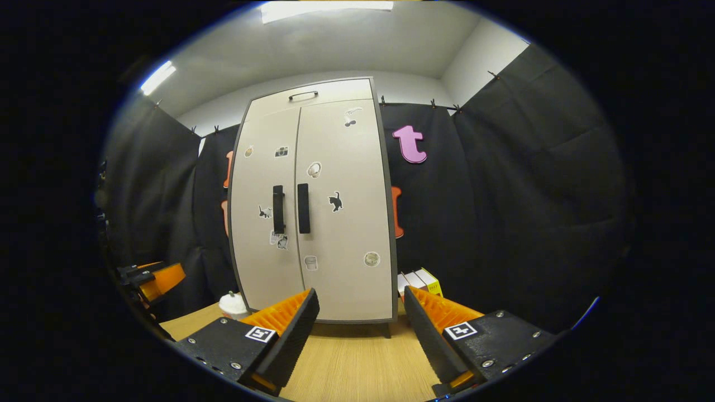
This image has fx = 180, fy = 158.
(1) Would you say the surface at (359, 200) sits under 80 centimeters away from the camera?
A: Yes
B: No
Solution: A
(2) Would you say the surface at (294, 253) sits under 20 centimeters away from the camera?
A: No
B: Yes
Solution: A
(3) Would you say the surface at (435, 283) sits under 27 centimeters away from the camera?
A: No
B: Yes
Solution: A
